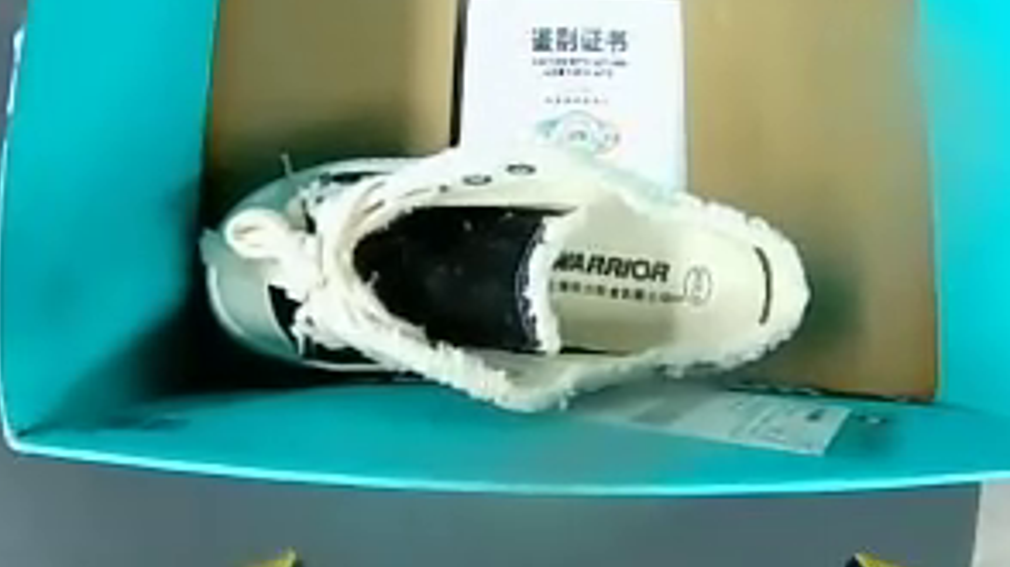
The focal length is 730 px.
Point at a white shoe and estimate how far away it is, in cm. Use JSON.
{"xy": [510, 280], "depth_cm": 26.7}
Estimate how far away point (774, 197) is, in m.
0.35
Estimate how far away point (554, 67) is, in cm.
34.6
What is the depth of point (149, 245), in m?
0.29
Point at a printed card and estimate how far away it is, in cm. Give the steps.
Position in the image: (571, 70)
Edge pixels: (462, 87), (685, 87)
Size in pixels = 685 - 462 = 223 px
Physical size ≈ 11.2 cm
Depth = focal length * physical size / size in pixels = 730 * 11.2 / 223 = 36.7 cm
